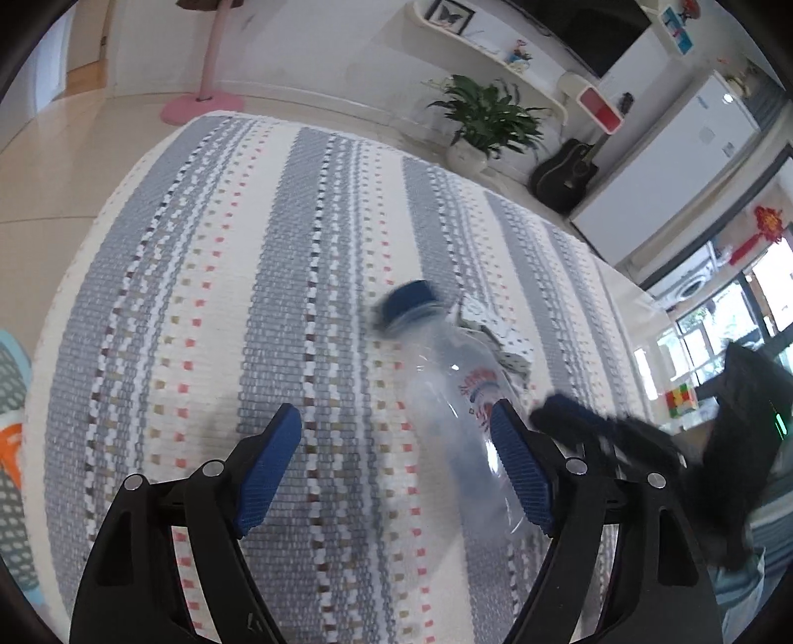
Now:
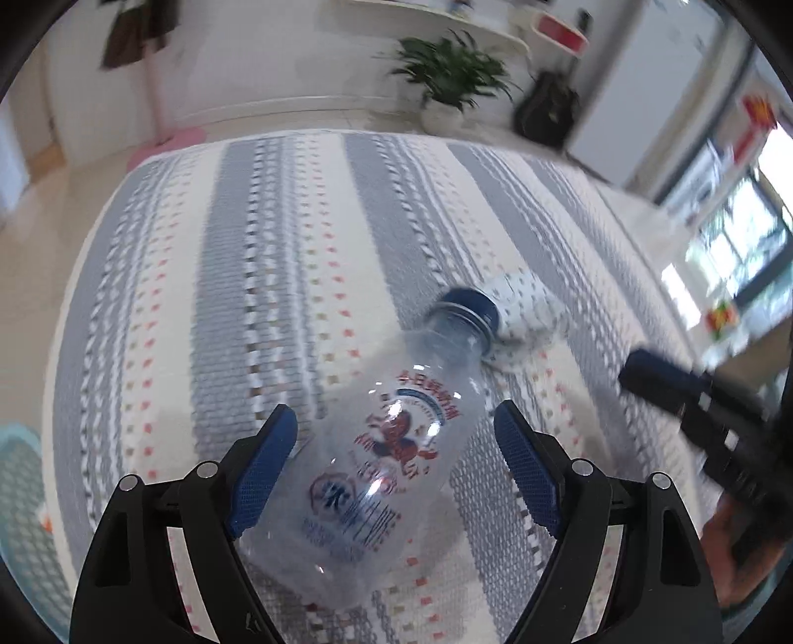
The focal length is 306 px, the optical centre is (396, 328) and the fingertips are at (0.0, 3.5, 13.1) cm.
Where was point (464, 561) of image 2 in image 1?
[459, 571]
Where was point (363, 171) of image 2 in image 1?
[416, 195]
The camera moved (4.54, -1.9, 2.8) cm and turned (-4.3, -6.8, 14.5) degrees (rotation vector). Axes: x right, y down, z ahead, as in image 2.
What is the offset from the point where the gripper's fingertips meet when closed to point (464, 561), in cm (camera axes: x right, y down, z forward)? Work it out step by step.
Same point in image 1: (459, 571)
Lens distortion: too large to triangulate
Estimated depth ≈ 11.3 cm
Right of the camera ≈ 3.3 cm
Down from the camera ≈ 11.2 cm
Offset = (right, down, depth) - fingertips = (3.3, 11.2, 11.3) - (0.0, 3.5, 13.1) = (3.3, 7.7, -1.8) cm
Between the fingers? no
